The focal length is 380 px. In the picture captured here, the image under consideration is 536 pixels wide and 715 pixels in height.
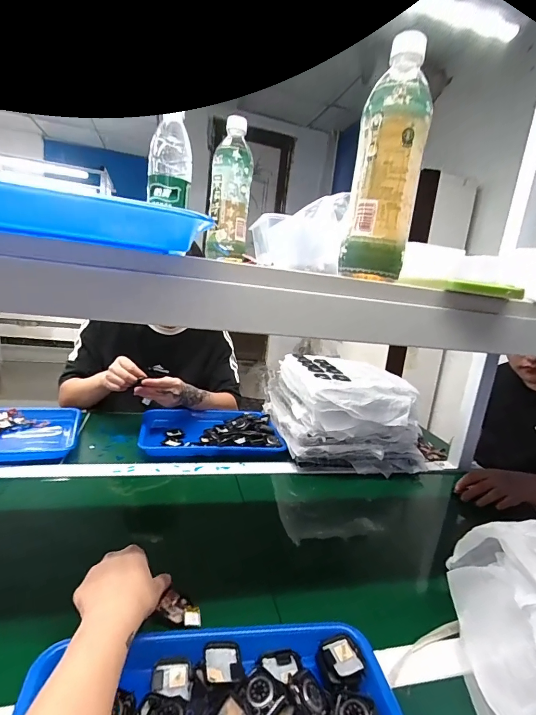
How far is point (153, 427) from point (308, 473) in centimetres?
42.2

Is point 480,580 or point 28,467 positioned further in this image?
point 28,467

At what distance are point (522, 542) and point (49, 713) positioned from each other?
1.465ft

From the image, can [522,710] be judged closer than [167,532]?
Yes

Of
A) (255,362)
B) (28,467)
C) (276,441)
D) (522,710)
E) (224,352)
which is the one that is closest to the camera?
(522,710)

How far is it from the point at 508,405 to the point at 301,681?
863 millimetres

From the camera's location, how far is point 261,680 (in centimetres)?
35.0

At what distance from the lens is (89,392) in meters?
0.96

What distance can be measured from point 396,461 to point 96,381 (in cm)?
72.8

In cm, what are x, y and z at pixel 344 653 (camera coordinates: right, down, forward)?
(7.9, 30.6, 39.6)

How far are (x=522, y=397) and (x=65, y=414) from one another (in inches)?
43.83

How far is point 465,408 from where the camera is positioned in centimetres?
85.6

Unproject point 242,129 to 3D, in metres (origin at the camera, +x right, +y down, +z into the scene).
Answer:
(-0.039, -0.348, 0.584)

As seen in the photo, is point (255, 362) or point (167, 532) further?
point (255, 362)

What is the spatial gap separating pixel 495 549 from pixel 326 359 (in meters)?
0.58

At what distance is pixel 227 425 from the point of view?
0.94 meters

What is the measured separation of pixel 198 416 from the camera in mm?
1029

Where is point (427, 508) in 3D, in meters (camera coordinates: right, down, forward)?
(0.387, 0.366, 0.932)

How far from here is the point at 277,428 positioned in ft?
2.97

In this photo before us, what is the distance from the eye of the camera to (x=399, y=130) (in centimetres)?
34.7

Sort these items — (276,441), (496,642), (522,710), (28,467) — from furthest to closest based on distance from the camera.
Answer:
(276,441)
(28,467)
(496,642)
(522,710)

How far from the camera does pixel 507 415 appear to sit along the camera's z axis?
0.98 m

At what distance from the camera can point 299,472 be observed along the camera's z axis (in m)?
0.81
